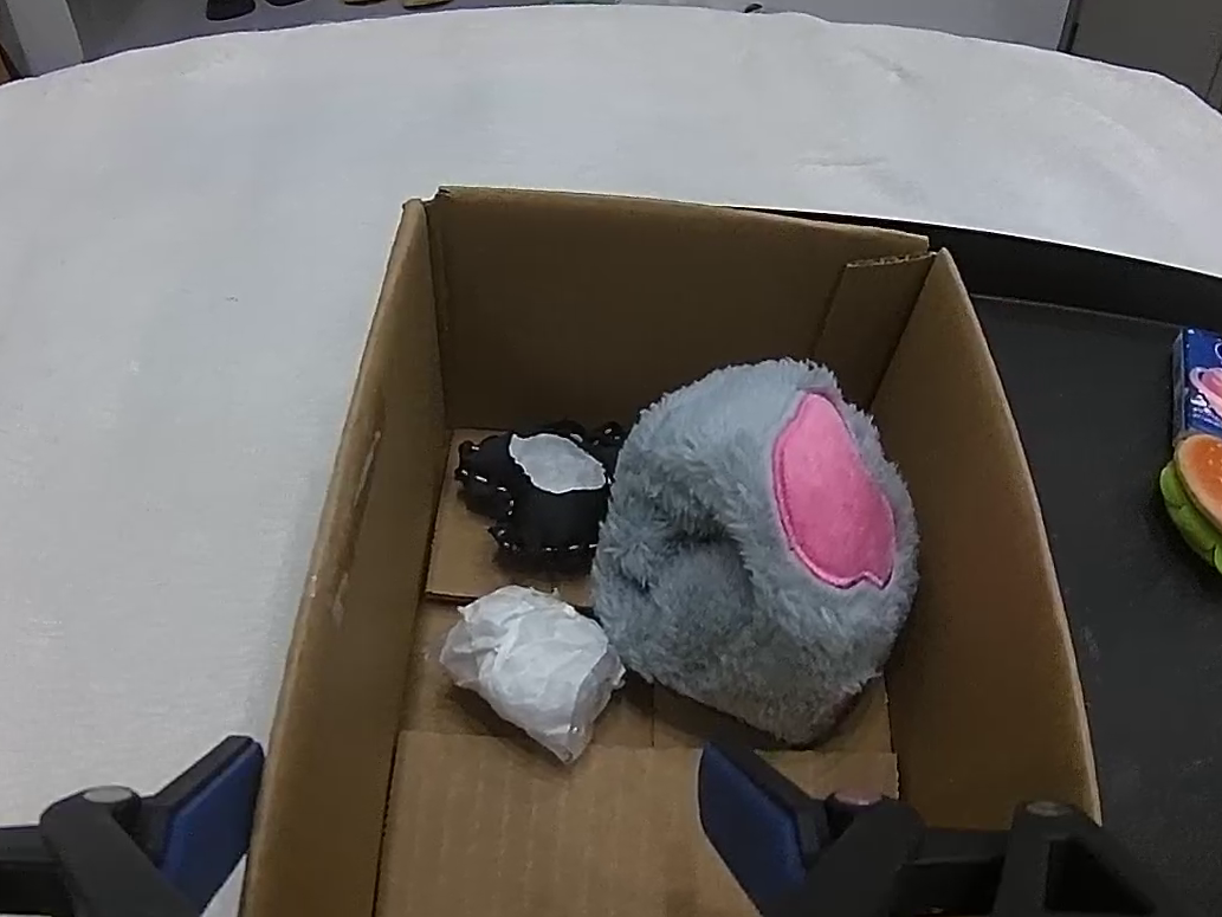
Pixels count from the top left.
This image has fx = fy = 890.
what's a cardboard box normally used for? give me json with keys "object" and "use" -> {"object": "cardboard box", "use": "storing, packing or shipping things"}
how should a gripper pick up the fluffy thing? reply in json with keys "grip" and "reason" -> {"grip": "close gently around a fold of it and lift slowly", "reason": "it's soft and squishy, so it'll deform in the jaws"}
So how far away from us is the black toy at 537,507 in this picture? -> It's about 232 mm away.
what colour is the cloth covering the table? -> the cloth on the table is white.
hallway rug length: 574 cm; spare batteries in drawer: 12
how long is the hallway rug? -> the hallway rug is 574 cm long.
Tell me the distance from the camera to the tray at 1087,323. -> Somewhere near 299 mm.
